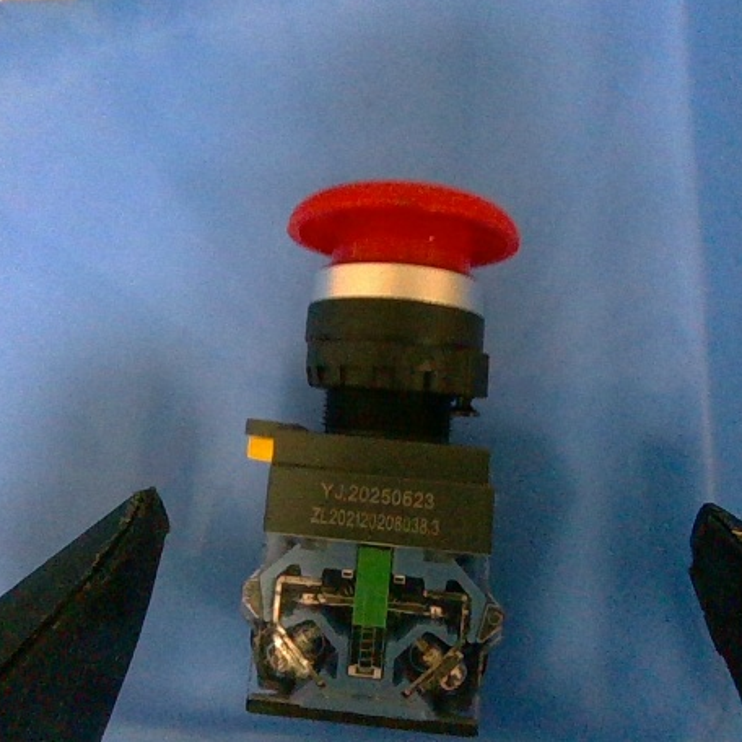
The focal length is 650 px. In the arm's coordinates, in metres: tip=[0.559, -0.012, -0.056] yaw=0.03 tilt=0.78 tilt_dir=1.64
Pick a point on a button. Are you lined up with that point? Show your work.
Button: at (378, 451)
Spot straight below the gripper: (414, 497)
Offset right in the image ≈ -0.006 m
Offset up in the image ≈ 0.006 m
Image right, in the arm's axes = (cos(yaw), sin(yaw)) = (cos(0.03), sin(0.03)) = (1.000, 0.030)
Image up, in the arm's axes = (-sin(yaw), cos(yaw)) = (-0.030, 1.000)
Move = offset right × image right + offset up × image up = -0.006 × (1.000, 0.030) + 0.006 × (-0.030, 1.000) = (-0.006, 0.006) m
Target = tip + move = (0.559, -0.012) + (-0.006, 0.006) = (0.553, -0.006) m
Distance to move = √((-0.006)² + 0.006²) = 0.008 m
Lined up (within 0.02 m)? 0.008 < 0.02, so yes
